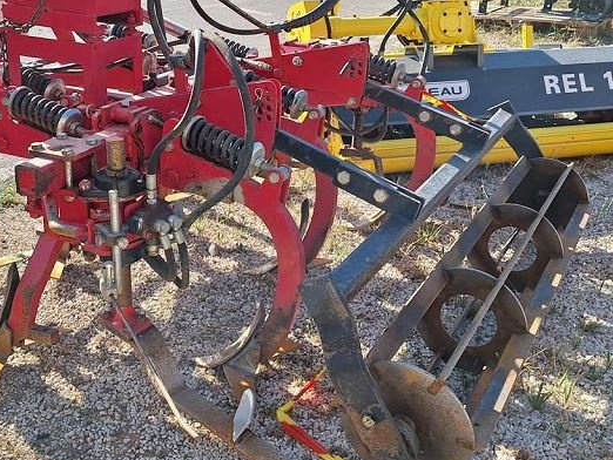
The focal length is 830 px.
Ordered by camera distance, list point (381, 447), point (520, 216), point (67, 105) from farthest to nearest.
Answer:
point (520, 216) → point (67, 105) → point (381, 447)

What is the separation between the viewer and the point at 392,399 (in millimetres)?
2324

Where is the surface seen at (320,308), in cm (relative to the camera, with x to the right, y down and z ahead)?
(3, 21, 226)

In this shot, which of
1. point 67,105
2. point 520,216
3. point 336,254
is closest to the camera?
point 67,105

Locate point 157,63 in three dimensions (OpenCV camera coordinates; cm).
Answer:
(-62, -70, 341)

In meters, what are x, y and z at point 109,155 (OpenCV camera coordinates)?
(-0.59, -0.22, 2.43)

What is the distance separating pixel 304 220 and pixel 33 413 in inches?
55.4

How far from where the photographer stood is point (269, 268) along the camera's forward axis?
143 inches

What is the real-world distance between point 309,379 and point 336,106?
1.25 meters

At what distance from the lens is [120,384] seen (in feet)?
9.45

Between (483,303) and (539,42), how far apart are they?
667cm

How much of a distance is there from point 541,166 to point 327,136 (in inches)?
41.2

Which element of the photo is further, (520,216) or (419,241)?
(419,241)

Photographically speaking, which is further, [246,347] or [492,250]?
[492,250]

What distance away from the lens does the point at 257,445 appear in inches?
97.9

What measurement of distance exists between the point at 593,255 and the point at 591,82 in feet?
4.44

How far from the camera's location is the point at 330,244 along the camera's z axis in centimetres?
396

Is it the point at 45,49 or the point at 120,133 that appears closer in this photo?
the point at 120,133

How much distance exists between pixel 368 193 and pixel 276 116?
0.40m

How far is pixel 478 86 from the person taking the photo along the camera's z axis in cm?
474

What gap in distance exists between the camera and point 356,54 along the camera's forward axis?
11.1 feet

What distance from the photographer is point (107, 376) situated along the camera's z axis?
9.59 feet

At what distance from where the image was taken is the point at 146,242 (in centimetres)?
258
